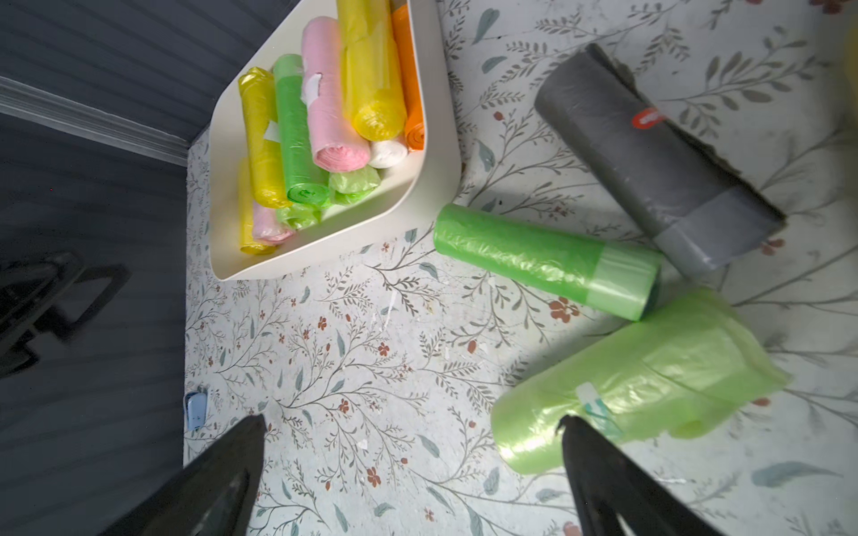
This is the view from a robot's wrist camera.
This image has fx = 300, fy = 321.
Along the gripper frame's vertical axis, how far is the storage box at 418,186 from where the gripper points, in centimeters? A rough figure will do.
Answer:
4 cm up
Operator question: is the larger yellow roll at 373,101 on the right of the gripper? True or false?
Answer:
False
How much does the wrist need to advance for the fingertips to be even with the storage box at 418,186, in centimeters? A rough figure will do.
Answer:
16 cm
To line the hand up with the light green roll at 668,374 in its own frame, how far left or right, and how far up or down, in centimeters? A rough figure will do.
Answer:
13 cm right, then 3 cm down
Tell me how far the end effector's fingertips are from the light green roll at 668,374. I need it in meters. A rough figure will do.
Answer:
0.14 m
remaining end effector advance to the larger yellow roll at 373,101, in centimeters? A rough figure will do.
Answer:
21 cm
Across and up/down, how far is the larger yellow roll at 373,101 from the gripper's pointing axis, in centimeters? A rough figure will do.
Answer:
4 cm left, then 9 cm up
